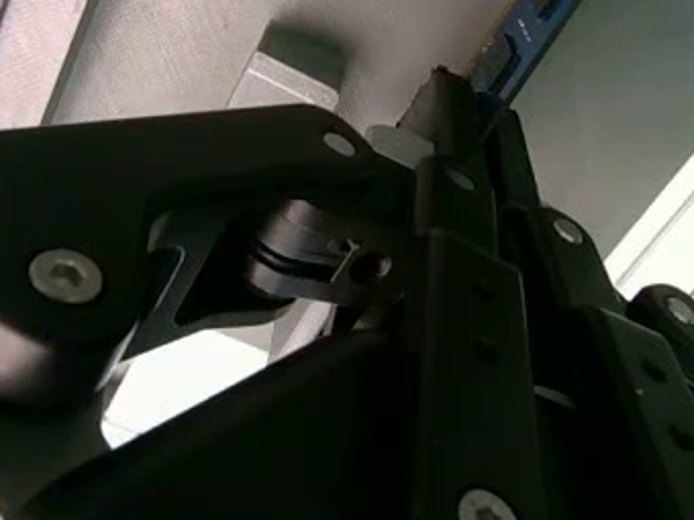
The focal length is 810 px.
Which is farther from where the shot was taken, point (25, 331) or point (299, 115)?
point (299, 115)

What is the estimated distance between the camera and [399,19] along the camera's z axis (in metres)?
0.150

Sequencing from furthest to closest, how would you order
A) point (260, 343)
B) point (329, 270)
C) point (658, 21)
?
1. point (260, 343)
2. point (658, 21)
3. point (329, 270)

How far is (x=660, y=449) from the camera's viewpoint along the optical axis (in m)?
0.082

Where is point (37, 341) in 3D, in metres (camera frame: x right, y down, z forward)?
(-0.026, 0.007, 0.071)

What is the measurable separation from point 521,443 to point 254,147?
0.052m

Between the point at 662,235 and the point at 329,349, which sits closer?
the point at 329,349

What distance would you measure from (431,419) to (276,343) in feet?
0.414

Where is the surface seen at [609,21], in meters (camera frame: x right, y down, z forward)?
(0.050, -0.045, 0.148)

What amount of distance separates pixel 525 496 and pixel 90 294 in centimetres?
4.3

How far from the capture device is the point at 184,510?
0.214 feet

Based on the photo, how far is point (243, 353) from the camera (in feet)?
0.682

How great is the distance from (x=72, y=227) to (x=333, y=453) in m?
0.034

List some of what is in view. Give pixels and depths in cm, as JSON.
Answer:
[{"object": "grey fixture", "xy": [54, 7], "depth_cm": 14.2}]

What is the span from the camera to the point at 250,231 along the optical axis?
0.112 meters

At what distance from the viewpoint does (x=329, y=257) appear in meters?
0.112

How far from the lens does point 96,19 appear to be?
15.3 centimetres

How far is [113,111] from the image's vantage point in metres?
0.164
